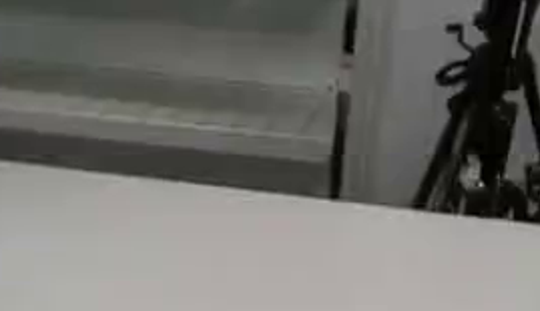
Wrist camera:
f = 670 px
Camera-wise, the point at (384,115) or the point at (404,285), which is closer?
point at (404,285)

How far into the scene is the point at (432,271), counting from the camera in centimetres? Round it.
50

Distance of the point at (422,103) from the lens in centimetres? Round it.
151

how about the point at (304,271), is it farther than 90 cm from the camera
No

